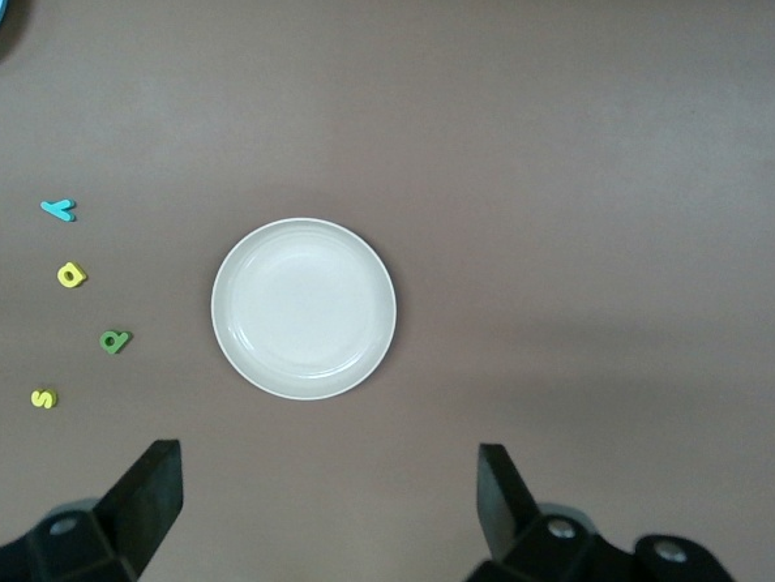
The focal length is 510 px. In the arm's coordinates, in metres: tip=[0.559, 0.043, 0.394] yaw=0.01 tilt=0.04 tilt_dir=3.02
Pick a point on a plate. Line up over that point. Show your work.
Plate: at (304, 295)
Spot straight below the gripper: (368, 286)
Error right in the image ≈ -0.071 m
Error up in the image ≈ -0.010 m
Image right, in the arm's axes = (cos(yaw), sin(yaw)) = (cos(0.01), sin(0.01)) = (1.000, 0.010)
Image up, in the arm's axes = (-sin(yaw), cos(yaw)) = (-0.010, 1.000)
Move = error right × image right + error up × image up = -0.071 × (1.000, 0.010) + (-0.010) × (-0.010, 1.000) = (-0.071, -0.011) m
Target = tip + move = (0.559, 0.043) + (-0.071, -0.011) = (0.488, 0.032) m
Distance to move = √((-0.071)² + (-0.011)²) = 0.072 m
Already lined up (within 0.02 m)? 0.072 ≥ 0.02, so no
